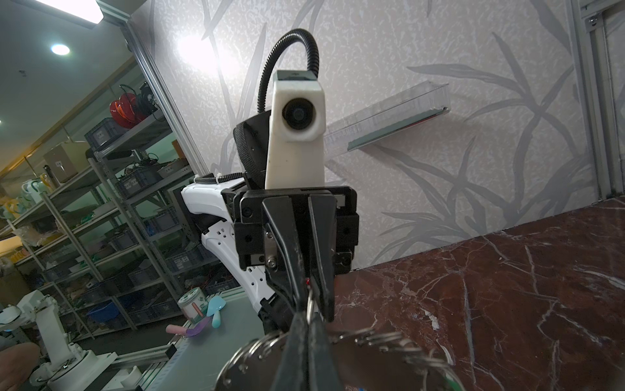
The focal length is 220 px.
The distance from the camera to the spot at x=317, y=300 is eleven centimetres.
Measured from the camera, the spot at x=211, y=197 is thirty-five centimetres away.
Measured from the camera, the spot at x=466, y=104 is fifty-seven centimetres away.
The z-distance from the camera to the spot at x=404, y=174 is sixty-five centimetres.
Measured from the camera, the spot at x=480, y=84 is fifty-five centimetres away.
